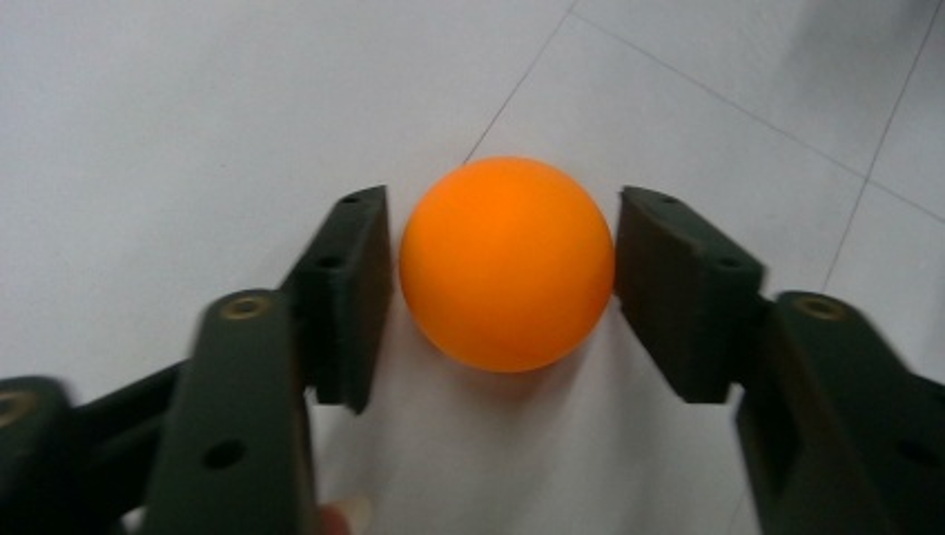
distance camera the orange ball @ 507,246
Maybe 8.0 cm.
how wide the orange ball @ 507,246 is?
Just about 3.8 cm.
